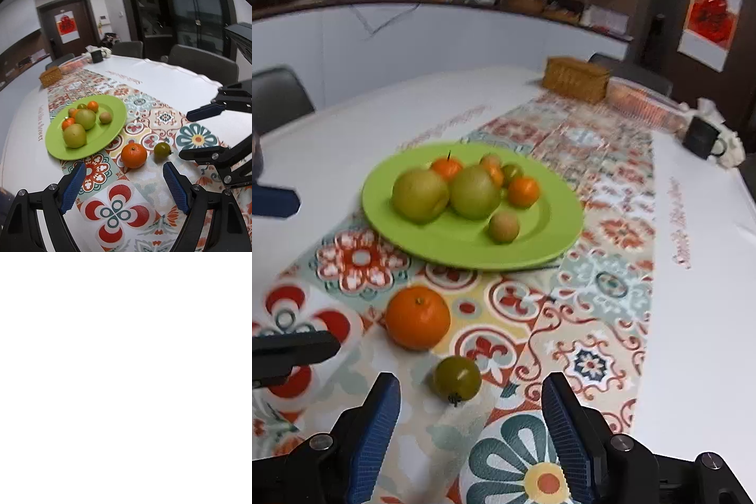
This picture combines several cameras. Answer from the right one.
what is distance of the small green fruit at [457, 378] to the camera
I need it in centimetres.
Close to 18.0 cm.
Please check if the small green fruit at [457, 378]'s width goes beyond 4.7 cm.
no
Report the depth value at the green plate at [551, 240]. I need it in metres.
It's about 0.280 m away.
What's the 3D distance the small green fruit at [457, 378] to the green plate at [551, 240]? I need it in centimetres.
Best guess: 15.8 cm.
